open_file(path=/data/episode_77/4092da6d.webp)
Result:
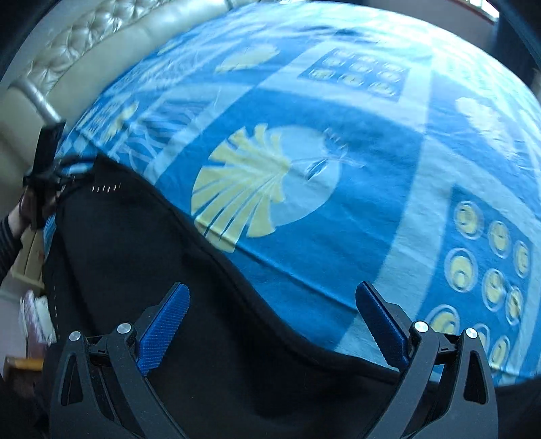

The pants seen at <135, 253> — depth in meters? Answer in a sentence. The pants seen at <135, 253> sit about 0.149 meters away.
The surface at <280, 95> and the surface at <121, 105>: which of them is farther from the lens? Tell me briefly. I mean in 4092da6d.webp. The surface at <121, 105>, I'd say.
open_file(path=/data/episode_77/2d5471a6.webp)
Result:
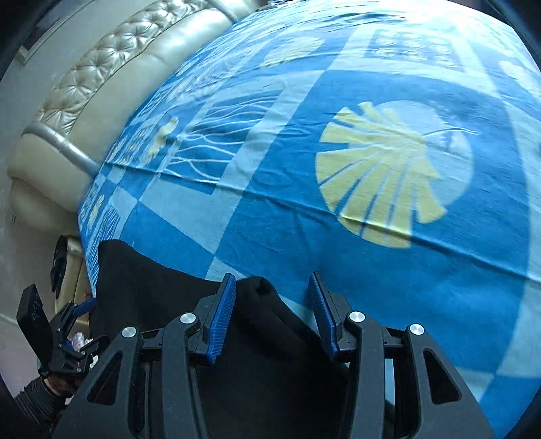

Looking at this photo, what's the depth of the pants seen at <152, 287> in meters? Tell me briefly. 0.167 meters, roughly.
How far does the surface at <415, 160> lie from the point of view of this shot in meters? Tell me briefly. Depth: 0.111 meters.
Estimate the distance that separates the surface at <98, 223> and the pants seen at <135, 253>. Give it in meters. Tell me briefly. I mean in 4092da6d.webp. About 0.079 meters, straight-line.
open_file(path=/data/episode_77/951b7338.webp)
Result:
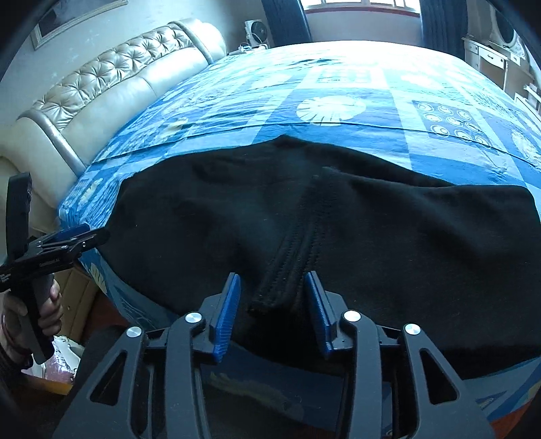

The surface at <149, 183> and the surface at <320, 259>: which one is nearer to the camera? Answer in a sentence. The surface at <320, 259> is the nearer one.
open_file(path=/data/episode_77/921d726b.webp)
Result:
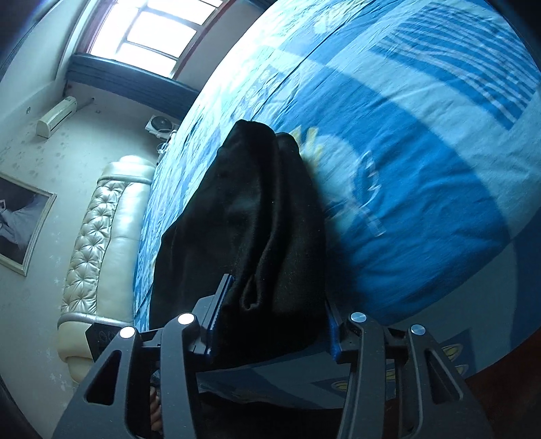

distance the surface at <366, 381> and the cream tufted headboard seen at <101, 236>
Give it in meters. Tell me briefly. approx 1.666 meters
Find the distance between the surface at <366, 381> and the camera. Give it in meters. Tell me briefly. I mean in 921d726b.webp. About 0.043 meters.
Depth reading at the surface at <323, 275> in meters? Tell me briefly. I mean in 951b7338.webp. Roughly 0.119 meters from the viewpoint.
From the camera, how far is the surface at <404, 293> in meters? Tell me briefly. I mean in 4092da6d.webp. Somewhere near 0.109 meters.
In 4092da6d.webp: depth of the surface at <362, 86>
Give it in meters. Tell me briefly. About 0.194 meters from the camera.
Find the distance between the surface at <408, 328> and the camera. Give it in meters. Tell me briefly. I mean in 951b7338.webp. Approximately 0.061 meters.
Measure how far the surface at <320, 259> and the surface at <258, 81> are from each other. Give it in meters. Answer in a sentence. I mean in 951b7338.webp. My estimate is 0.594 meters.
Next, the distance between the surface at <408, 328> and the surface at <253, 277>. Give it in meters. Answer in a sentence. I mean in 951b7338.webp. My estimate is 0.097 meters.
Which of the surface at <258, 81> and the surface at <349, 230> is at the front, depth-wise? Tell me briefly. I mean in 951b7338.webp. The surface at <349, 230>, it seems.
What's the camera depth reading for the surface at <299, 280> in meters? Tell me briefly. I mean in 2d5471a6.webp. 0.121 meters from the camera.
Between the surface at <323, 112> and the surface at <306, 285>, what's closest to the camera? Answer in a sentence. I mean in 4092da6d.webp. The surface at <306, 285> is nearer the lens.
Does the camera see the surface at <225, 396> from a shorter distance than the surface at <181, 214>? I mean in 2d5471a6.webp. Yes
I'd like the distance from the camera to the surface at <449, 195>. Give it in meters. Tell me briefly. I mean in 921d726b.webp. About 0.078 meters from the camera.
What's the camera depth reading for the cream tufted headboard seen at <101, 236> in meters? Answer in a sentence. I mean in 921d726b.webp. It's roughly 1.120 meters from the lens.
